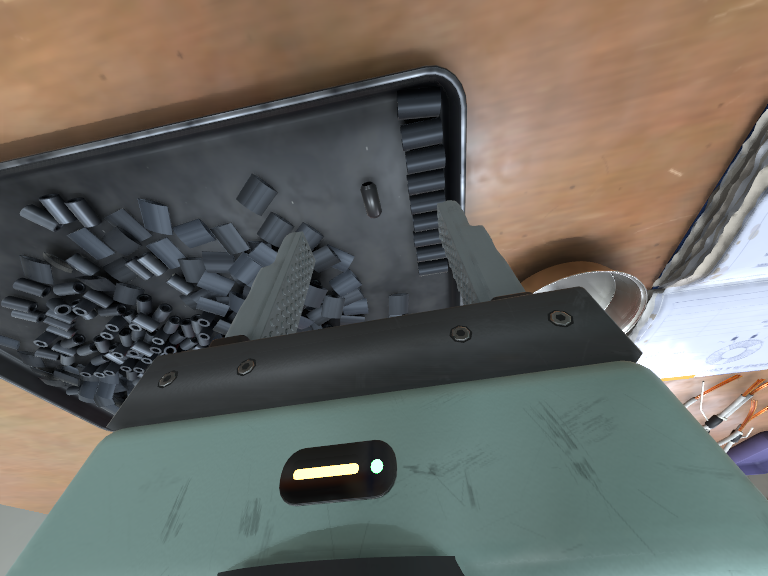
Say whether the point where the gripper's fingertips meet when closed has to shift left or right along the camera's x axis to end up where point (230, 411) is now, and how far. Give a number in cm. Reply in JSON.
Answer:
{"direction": "left", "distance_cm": 2.6}

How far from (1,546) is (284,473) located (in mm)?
2188

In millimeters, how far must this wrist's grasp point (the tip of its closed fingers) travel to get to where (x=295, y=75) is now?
132

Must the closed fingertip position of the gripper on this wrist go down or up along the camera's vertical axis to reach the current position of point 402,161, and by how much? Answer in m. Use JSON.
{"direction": "up", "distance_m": 0.073}

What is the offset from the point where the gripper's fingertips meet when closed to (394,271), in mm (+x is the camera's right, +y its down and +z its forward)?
(18, 12, 145)

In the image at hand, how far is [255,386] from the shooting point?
61 mm

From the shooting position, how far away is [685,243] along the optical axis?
0.912 feet

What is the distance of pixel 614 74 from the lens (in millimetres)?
193

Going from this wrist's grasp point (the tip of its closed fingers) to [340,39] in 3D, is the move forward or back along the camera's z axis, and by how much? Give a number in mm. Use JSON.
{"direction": "forward", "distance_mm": 27}

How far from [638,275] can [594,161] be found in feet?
0.55

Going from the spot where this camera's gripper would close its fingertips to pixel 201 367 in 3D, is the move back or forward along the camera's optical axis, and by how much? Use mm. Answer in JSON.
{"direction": "back", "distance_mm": 81}

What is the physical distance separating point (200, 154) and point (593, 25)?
0.939 feet

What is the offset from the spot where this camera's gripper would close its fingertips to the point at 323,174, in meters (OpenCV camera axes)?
(-0.043, -0.064, 0.078)

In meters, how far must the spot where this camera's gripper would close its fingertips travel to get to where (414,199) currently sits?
0.10

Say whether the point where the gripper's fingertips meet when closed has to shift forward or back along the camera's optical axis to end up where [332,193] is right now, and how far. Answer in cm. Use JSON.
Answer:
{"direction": "forward", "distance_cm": 8.8}

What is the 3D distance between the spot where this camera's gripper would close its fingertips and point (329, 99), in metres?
0.10

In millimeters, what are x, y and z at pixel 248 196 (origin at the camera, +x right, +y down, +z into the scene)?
(-114, -77, 233)

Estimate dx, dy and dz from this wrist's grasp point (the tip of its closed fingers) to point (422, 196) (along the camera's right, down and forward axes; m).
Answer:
(0.039, -0.047, 0.083)

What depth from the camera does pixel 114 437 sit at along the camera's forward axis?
0.189ft

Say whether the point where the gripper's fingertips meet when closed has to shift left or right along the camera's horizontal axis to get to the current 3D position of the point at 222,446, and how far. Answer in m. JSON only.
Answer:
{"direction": "left", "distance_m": 0.024}
